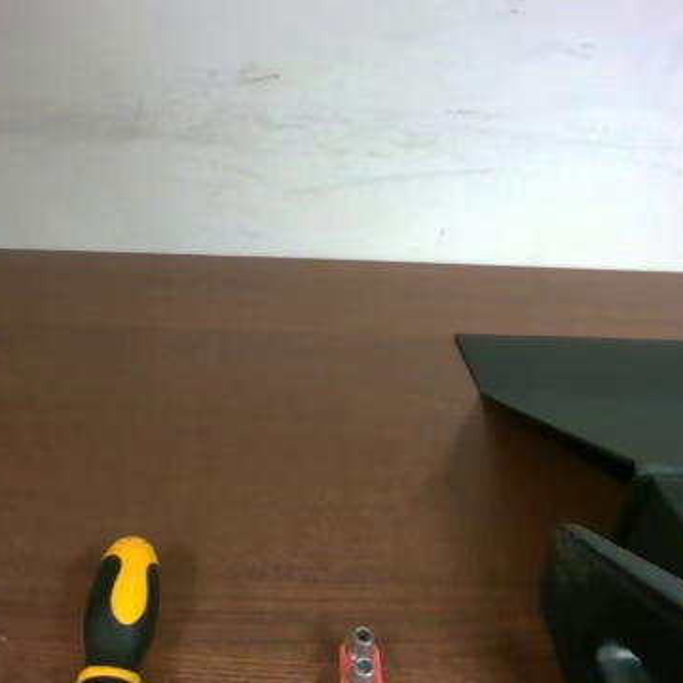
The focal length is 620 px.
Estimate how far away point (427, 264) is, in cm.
61.8
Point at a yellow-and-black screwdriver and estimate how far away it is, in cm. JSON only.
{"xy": [124, 598], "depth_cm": 24.8}
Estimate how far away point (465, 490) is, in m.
0.348
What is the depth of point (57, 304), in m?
0.533
